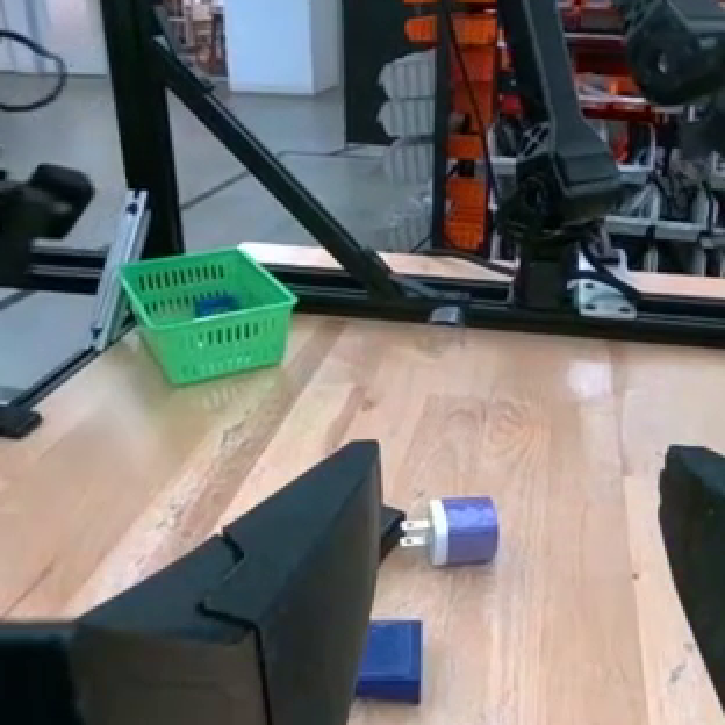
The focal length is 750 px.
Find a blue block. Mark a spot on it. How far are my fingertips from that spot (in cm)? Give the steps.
Where the fingertips would meet: pixel (519, 470), depth ≈ 10.9 cm
Blue block: pixel (391, 661), depth ≈ 32.5 cm
Ahead = object depth - fingertip depth = 32.5 - 10.9 = 21.6 cm
Right of the fingertips ≈ -3.4 cm
Down from the fingertips ≈ 12.0 cm
Total distance = sqrt(ahead^2 + right^2 + down^2) = sqrt(21.6^2 + (-3.4)^2 + 12.0^2) = 24.9 cm
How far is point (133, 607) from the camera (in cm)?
6.0
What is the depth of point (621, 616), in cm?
37.4
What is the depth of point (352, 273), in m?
0.692
